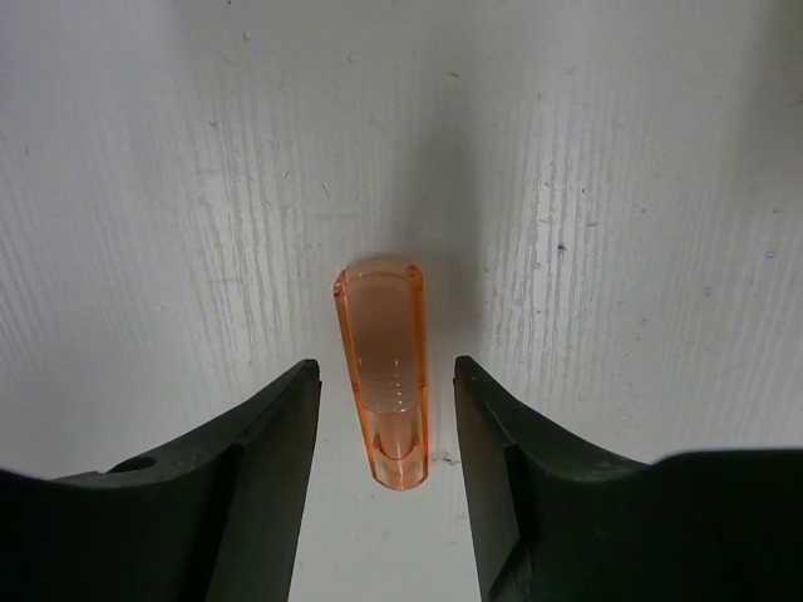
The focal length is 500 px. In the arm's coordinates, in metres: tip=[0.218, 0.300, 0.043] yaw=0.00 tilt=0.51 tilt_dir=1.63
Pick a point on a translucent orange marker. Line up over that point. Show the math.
Translucent orange marker: pixel (378, 291)
Where the gripper would land: (387, 361)
Error right in the image ~ -0.002 m
Error up in the image ~ 0.022 m
Image right, in the arm's axes = (cos(yaw), sin(yaw)) = (cos(0.00), sin(0.00)) = (1.000, 0.000)
Image up, in the arm's axes = (-sin(yaw), cos(yaw)) = (0.000, 1.000)
Move = error right * image right + error up * image up = -0.002 * (1.000, 0.000) + 0.022 * (0.000, 1.000) = (-0.002, 0.022) m
Goal = tip + move = (0.218, 0.300) + (-0.002, 0.022) = (0.216, 0.322) m
Length of the move = sqrt((-0.002)**2 + 0.022**2) = 0.022 m
Lined up to begin with (within 0.02 m)? 0.022 >= 0.02, so no
